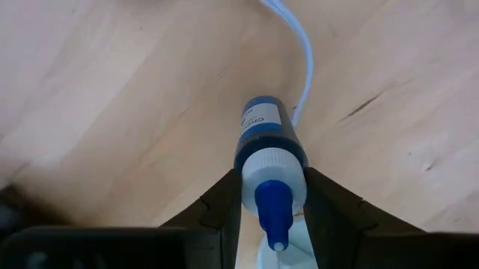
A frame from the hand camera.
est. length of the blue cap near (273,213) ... 2.4 cm
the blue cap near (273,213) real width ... 1.1 cm
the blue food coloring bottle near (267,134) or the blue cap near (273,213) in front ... the blue cap
